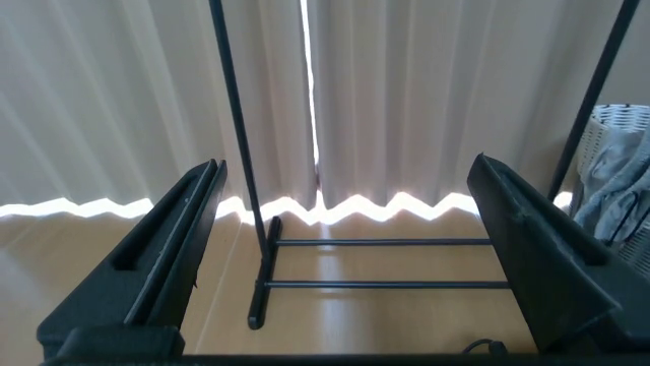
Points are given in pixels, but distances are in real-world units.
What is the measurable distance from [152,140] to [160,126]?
56mm

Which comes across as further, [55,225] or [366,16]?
[55,225]

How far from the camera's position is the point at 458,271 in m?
0.941

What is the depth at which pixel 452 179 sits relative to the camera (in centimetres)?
109.9

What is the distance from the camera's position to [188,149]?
1.097 m

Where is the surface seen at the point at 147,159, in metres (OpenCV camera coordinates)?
(-0.583, -0.086, 1.108)

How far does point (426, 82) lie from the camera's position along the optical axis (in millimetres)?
910

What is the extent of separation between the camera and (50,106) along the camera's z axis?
103.1 cm

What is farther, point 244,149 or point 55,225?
point 55,225

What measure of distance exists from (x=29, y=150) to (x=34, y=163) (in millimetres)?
51

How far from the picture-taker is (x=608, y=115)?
740 millimetres

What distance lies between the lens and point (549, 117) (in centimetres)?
94.5

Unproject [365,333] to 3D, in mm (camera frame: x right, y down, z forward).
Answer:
(104, 368, 823)

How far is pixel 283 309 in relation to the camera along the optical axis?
886 mm

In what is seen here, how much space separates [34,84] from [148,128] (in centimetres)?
34.3

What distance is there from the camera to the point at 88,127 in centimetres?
106.0

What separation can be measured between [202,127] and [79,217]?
62.7 cm

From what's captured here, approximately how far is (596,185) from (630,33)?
1.533 feet

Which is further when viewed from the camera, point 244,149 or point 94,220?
point 94,220

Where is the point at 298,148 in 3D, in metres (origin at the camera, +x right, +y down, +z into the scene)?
(-0.079, -0.114, 1.061)

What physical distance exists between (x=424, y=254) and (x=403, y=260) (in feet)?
0.219
